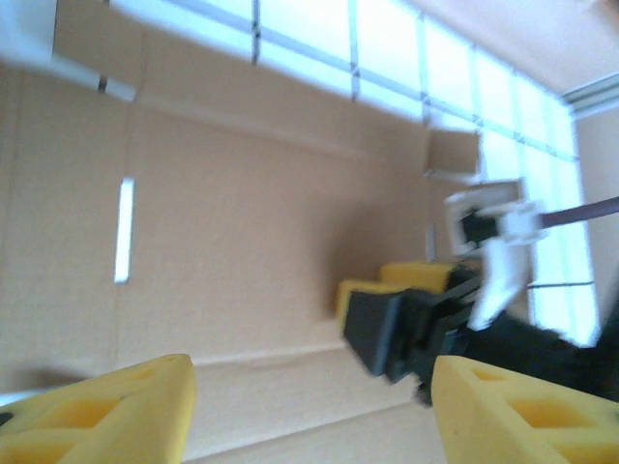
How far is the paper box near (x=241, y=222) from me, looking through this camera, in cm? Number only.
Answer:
25.8
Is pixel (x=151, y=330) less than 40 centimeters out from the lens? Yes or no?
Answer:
Yes.
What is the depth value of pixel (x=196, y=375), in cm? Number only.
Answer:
22.8
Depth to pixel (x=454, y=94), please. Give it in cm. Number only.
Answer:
43.3
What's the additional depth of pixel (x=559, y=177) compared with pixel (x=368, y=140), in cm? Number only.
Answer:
23.7
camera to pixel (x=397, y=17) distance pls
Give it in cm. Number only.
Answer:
38.9
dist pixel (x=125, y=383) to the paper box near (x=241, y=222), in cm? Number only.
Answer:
18.7
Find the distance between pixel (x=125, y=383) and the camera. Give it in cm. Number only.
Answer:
7.5
